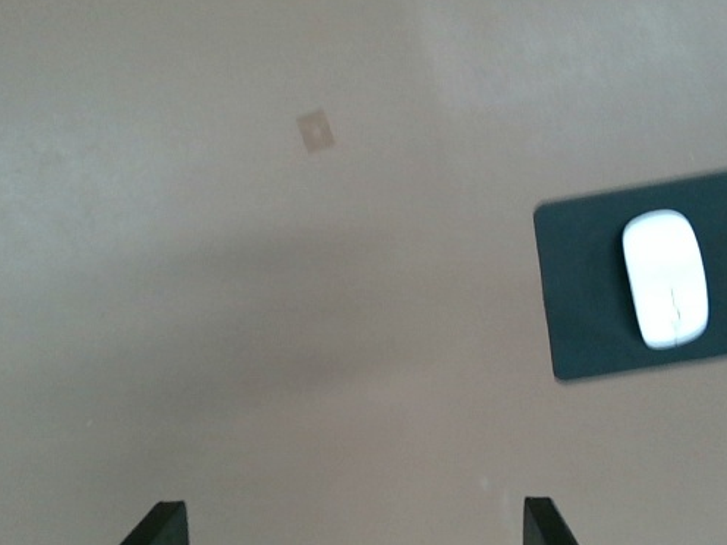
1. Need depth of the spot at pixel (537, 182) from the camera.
457 mm.
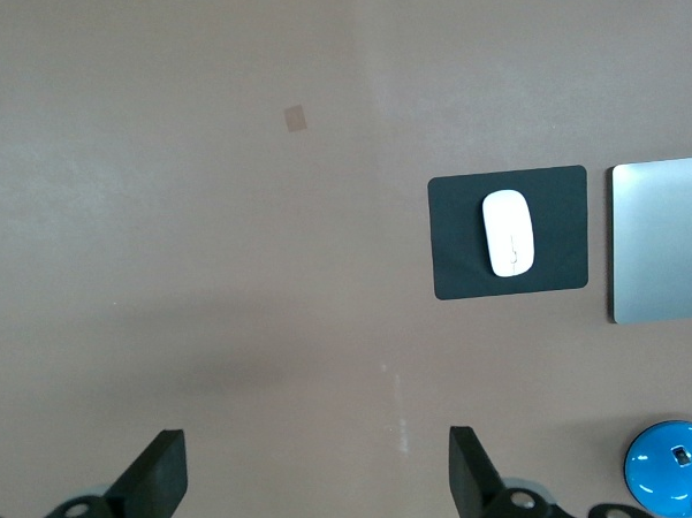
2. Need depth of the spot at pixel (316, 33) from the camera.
555 mm.
